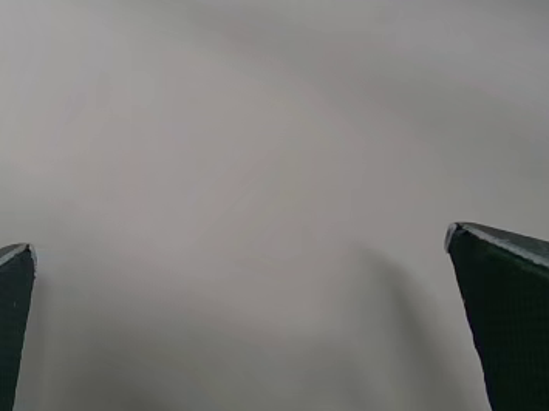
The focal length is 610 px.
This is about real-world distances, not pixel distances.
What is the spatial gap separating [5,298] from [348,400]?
0.06 metres

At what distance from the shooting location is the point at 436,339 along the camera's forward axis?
0.11 m

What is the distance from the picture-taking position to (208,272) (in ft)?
0.38

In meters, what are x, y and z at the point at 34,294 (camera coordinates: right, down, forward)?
(-0.044, 0.016, 0.107)

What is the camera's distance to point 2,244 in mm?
113

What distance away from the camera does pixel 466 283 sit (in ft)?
0.33

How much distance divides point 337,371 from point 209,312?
2.5cm

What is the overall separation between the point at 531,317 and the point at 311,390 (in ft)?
0.13

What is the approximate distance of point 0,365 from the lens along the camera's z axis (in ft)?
0.26

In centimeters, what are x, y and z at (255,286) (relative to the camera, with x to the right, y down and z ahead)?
(-0.4, 1.5, 11.6)

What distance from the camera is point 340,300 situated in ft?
0.38

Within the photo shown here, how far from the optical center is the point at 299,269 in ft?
0.39

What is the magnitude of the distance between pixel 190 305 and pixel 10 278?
0.116 ft

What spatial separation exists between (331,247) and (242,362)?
3.1 centimetres

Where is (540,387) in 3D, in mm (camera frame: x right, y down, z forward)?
(33, 23, 80)

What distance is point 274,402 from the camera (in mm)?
102

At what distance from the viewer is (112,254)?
116 millimetres

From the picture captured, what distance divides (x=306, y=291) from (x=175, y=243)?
0.089 ft
